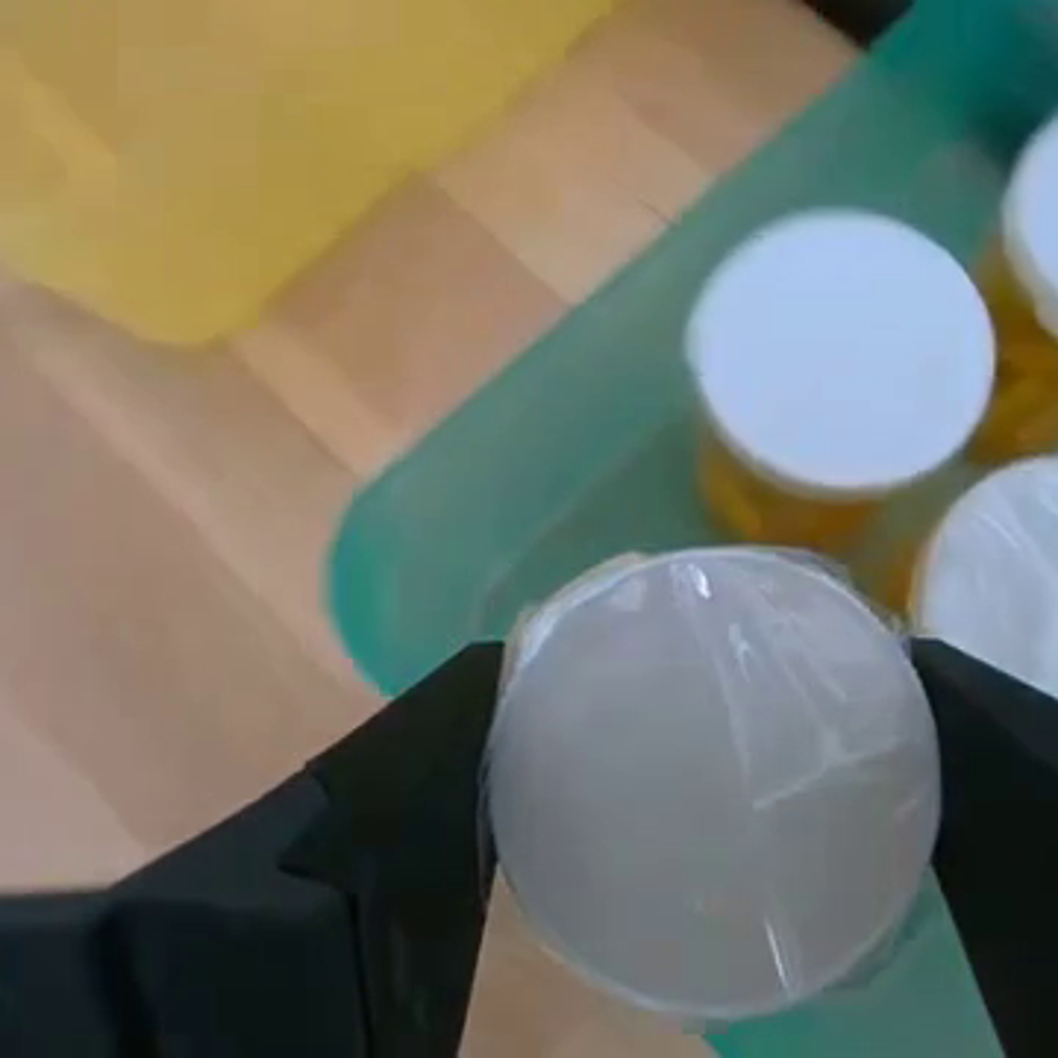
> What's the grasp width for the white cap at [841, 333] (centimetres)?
4.6
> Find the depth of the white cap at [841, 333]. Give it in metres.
0.144
